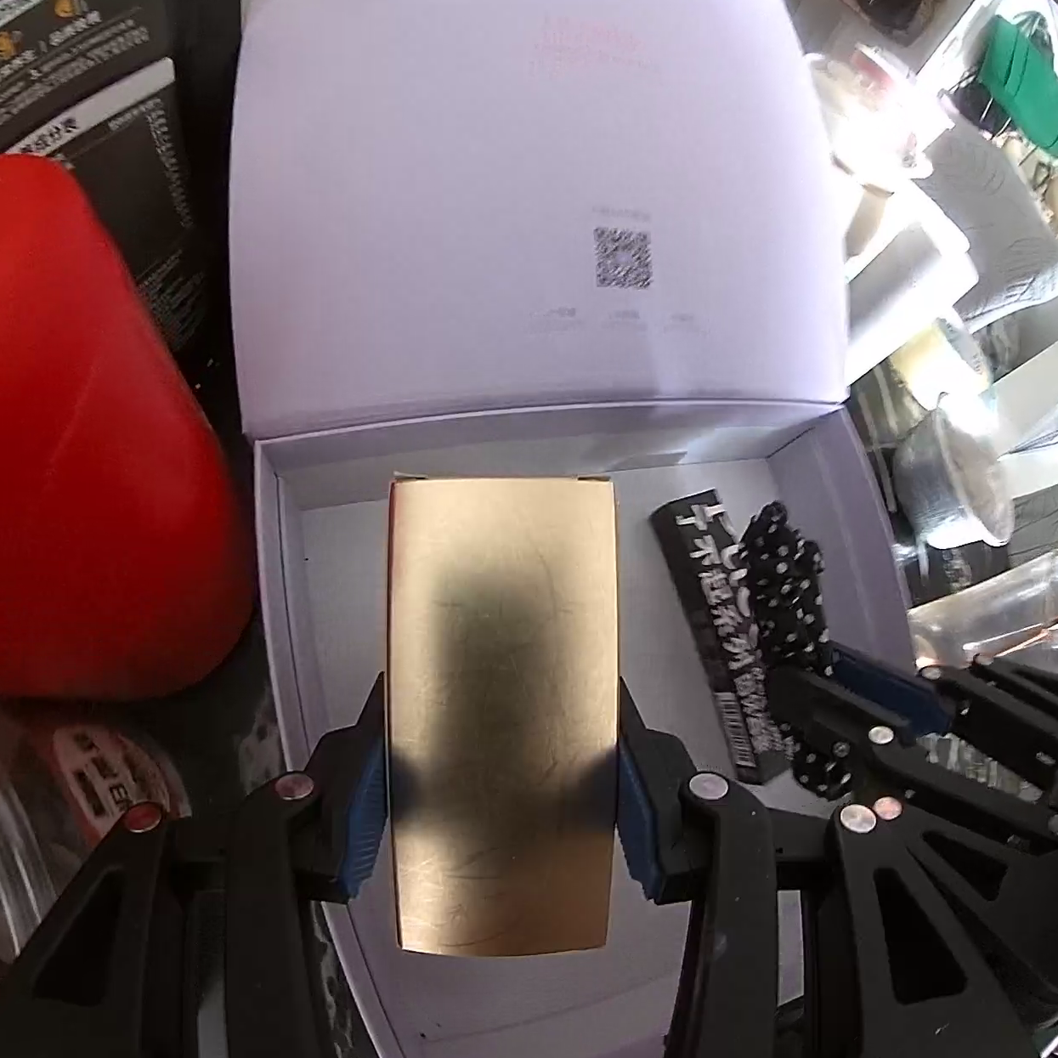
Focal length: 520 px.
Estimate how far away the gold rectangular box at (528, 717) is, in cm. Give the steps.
Real size ~ 4.3 cm
Edge pixels: (387, 717), (616, 717)
Apparent size = 616 - 387 = 229 px
Depth = focal length * real size / apparent size = 520 * 4.3 / 229 = 9.8 cm
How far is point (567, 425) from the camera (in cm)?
16.0
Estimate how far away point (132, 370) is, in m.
0.073
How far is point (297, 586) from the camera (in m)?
0.151
